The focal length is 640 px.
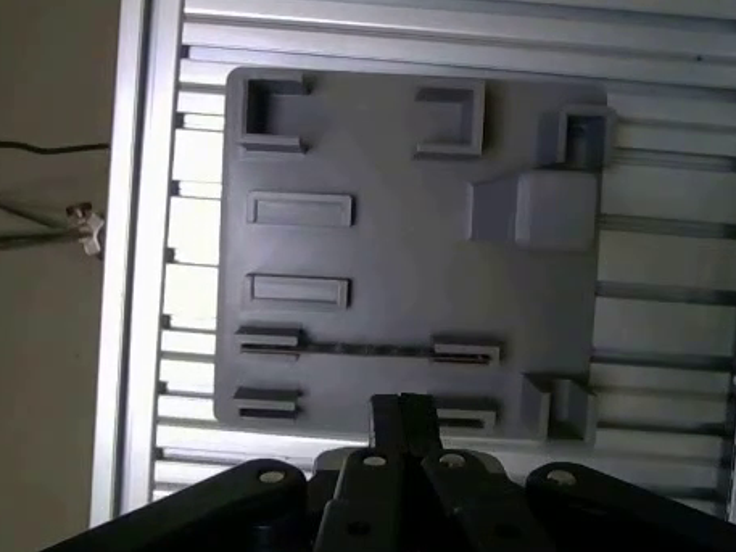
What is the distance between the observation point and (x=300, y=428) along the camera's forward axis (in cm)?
37.3

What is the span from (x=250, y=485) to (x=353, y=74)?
288 mm

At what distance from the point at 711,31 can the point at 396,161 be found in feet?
0.642

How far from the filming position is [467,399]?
1.222ft

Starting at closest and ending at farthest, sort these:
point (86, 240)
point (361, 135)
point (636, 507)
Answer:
1. point (636, 507)
2. point (361, 135)
3. point (86, 240)

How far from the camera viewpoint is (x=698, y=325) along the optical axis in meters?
0.379

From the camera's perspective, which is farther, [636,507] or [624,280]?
[624,280]

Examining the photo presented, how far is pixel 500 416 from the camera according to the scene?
14.76 inches

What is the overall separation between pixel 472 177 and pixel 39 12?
1052 mm

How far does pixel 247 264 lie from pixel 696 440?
0.285m

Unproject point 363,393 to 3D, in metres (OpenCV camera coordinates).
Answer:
(-0.003, 0.067, 0.369)

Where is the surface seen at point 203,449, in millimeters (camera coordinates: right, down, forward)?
(-98, 103, 381)

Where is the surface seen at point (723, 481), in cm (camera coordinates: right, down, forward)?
(21.3, 12.3, 38.9)

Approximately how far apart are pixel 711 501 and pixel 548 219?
26.5cm

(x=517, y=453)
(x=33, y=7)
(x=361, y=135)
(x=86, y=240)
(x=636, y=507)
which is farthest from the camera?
(x=33, y=7)

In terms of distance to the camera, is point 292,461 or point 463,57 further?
point 292,461

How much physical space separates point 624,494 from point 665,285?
29.8 cm

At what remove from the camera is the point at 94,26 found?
3.569 feet

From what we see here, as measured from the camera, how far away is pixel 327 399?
369 mm

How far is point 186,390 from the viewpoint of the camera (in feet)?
1.244

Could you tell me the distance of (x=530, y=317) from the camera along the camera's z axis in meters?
0.370

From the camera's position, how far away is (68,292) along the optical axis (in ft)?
3.700
